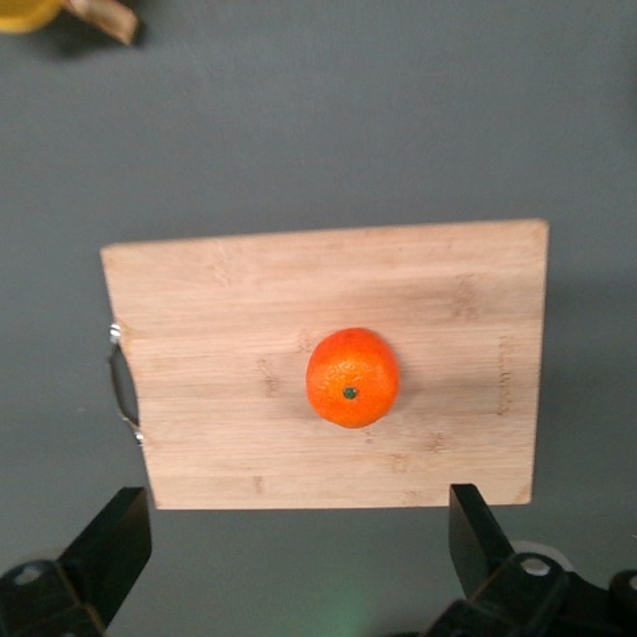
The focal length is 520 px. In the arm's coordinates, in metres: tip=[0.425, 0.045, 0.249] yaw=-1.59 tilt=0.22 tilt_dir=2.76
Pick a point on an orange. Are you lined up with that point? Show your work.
Orange: pixel (351, 372)
Spot straight below the gripper: (343, 314)
Error right in the picture ~ 0.007 m
Error up in the picture ~ -0.026 m
Picture right, in the arm's axes = (cos(yaw), sin(yaw)) = (cos(-1.59), sin(-1.59)) = (-0.019, -1.000)
Picture up, in the arm's axes = (-sin(yaw), cos(yaw)) = (1.000, -0.019)
Move = error right * picture right + error up * picture up = 0.007 * (-0.019, -1.000) + (-0.026) * (1.000, -0.019) = (-0.026, -0.007) m
New position = tip + move = (0.425, 0.045) + (-0.026, -0.007) = (0.399, 0.038) m
Distance to move = sqrt((-0.026)**2 + (-0.007)**2) = 0.027 m
Lined up (within 0.02 m)? 0.027 >= 0.02, so no
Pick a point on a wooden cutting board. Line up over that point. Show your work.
Wooden cutting board: pixel (220, 317)
Spot straight below the gripper: (343, 314)
Error right in the picture ~ -0.096 m
Error up in the picture ~ -0.003 m
Picture right, in the arm's axes = (cos(yaw), sin(yaw)) = (cos(-1.59), sin(-1.59)) = (-0.019, -1.000)
Picture up, in the arm's axes = (-sin(yaw), cos(yaw)) = (1.000, -0.019)
Move = error right * picture right + error up * picture up = -0.096 * (-0.019, -1.000) + (-0.003) * (1.000, -0.019) = (-0.001, 0.096) m
New position = tip + move = (0.425, 0.045) + (-0.001, 0.096) = (0.424, 0.141) m
Distance to move = sqrt((-0.001)**2 + 0.096**2) = 0.096 m
Lined up to begin with (within 0.02 m)? 0.096 >= 0.02, so no
